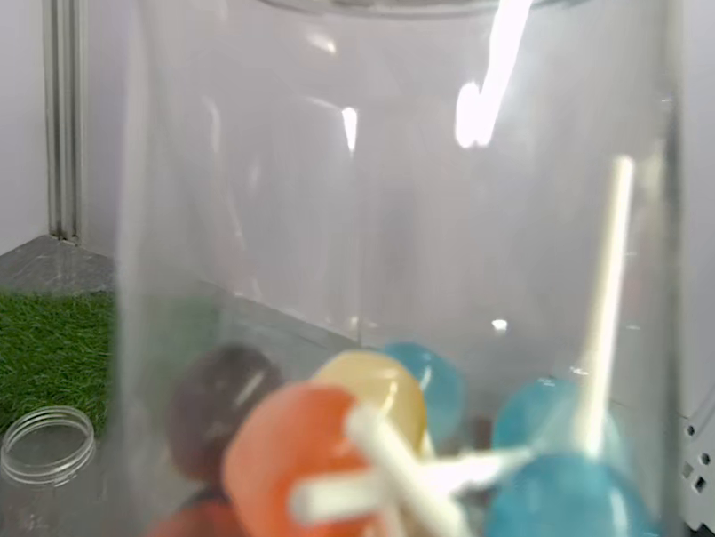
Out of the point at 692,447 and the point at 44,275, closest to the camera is the point at 692,447.
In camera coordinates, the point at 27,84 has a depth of 758 mm.
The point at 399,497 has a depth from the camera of 61 mm.
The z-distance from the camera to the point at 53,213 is 866 mm.
